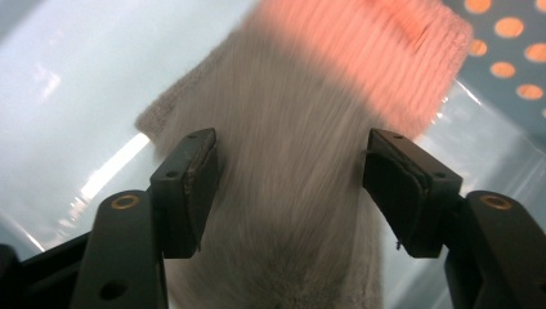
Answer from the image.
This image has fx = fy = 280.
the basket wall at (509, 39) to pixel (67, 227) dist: 0.206 metres.
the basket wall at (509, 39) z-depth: 0.109 metres.
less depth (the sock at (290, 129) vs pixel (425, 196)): Pixel (425, 196).
